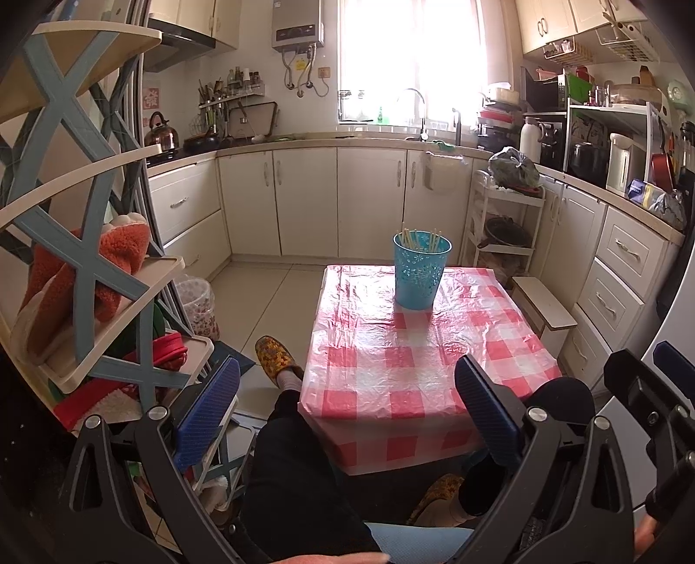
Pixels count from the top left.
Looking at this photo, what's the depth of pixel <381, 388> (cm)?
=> 43.2
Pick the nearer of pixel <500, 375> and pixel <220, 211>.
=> pixel <500, 375>
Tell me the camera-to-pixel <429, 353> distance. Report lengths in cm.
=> 50.5
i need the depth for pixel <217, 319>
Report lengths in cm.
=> 125.3
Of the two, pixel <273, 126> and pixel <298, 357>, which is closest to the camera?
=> pixel <298, 357>
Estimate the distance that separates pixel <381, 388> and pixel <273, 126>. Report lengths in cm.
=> 189.9
